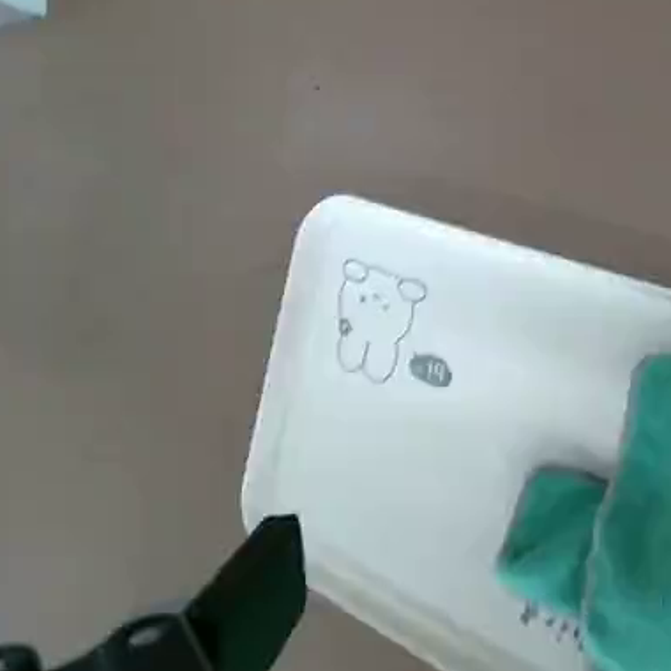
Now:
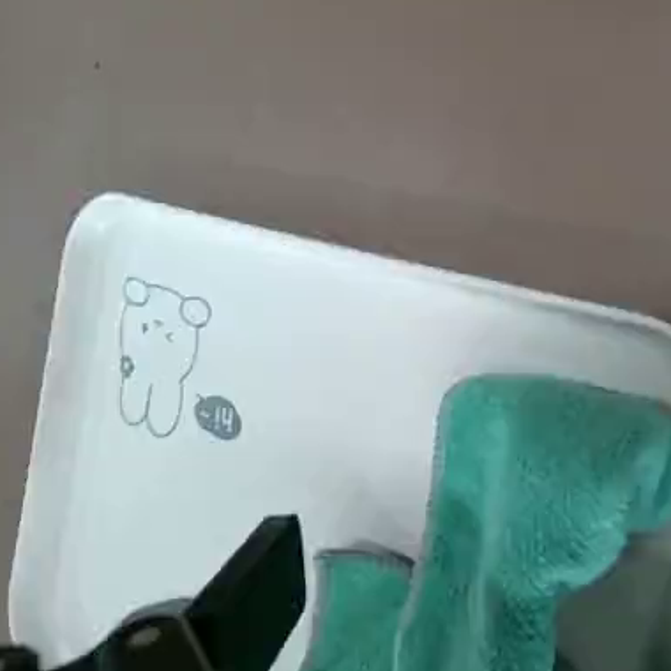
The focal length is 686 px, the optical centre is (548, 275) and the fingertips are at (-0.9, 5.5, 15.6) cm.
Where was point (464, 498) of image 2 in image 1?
[654, 434]
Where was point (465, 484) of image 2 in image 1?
[655, 425]
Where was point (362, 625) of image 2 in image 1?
[559, 518]
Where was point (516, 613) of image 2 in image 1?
out of view
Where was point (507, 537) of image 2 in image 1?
out of view
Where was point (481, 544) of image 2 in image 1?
[670, 464]
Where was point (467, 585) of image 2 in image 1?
[660, 489]
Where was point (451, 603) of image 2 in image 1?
[647, 500]
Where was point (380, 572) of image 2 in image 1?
[571, 484]
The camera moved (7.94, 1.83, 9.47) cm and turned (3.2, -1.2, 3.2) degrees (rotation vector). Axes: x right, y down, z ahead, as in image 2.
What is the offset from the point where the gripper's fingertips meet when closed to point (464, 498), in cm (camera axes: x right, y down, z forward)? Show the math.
In image 1: (654, 434)
Lens distortion: small
Corrected for the turn = (654, 434) rotated by (-3.2, 1.2, -3.2) degrees = (680, 469)
Parallax in x = 680 - 464 = 216 px
Pixels from centre = 680 - 548 = 132 px
Depth = (focal length · move right - pixels from centre · move ahead) / parallax = (686 · 7.94 - 132 · 9.47) / 216 = (5446.84 - 1250.04) / 216 = 4196.8 / 216 = 19.4 cm
Right of the camera = (x - centre x) · depth / focal length = (464 - 548) · 19.4 / 686 = -2.4 cm
Down from the camera = (y - centre y) · depth / focal length = (498 - 275) · 19.4 / 686 = 6.3 cm
From the fingertips = (right, down, depth) - fingertips = (-2.4, 6.3, 19.4) - (-0.9, 5.5, 15.6) = (-1.5, 0.8, 3.8) cm
Between the fingers? no
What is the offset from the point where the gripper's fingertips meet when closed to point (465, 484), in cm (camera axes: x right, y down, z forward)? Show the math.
In image 1: (655, 425)
Lens distortion: small
Corrected for the turn = (655, 425) rotated by (-3.2, 1.2, -3.2) degrees = (681, 460)
Parallax in x = 681 - 465 = 216 px
Pixels from centre = 681 - 548 = 133 px
Depth = (focal length · move right - pixels from centre · move ahead) / parallax = (686 · 7.94 - 133 · 9.47) / 216 = (5446.84 - 1259.51) / 216 = 4187.33 / 216 = 19.4 cm
Right of the camera = (x - centre x) · depth / focal length = (465 - 548) · 19.4 / 686 = -2.3 cm
Down from the camera = (y - centre y) · depth / focal length = (484 - 275) · 19.4 / 686 = 5.9 cm
From the fingertips = (right, down, depth) - fingertips = (-2.3, 5.9, 19.4) - (-0.9, 5.5, 15.6) = (-1.4, 0.4, 3.8) cm
Between the fingers? no
